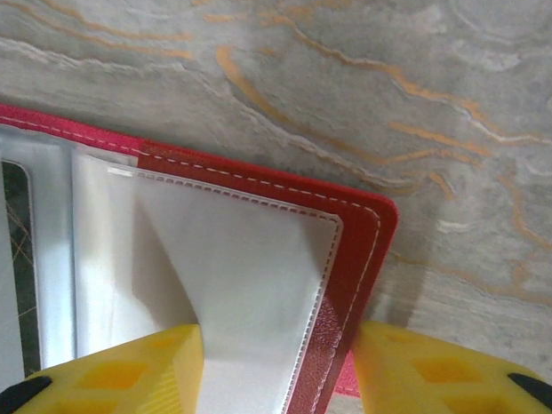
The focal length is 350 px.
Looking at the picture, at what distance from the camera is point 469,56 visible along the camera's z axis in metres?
0.068

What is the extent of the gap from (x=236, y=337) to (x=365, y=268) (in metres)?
0.039

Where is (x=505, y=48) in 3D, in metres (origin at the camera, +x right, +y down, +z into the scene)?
(0.045, -0.031, 0.067)

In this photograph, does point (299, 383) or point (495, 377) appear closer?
point (495, 377)

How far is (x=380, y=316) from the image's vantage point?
92 millimetres

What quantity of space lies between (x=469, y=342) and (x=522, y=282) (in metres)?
0.021

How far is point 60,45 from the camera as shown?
0.075 meters

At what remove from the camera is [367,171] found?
0.079 meters

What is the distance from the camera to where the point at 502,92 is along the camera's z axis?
0.070m

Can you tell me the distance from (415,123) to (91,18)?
0.072m

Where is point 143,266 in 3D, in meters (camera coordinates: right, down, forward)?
(-0.034, 0.015, 0.088)

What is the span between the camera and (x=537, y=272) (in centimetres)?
8.3

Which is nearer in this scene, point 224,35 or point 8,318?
point 224,35

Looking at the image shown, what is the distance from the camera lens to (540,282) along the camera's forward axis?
0.275 feet

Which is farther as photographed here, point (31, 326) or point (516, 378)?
point (31, 326)

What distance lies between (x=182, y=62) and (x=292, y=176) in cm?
3.4

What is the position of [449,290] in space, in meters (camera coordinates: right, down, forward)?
(0.044, 0.021, 0.087)

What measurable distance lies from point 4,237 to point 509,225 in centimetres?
12.4

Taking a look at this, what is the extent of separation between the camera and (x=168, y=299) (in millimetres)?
91

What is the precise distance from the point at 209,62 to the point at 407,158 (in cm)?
4.8

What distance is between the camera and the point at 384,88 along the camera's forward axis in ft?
0.236
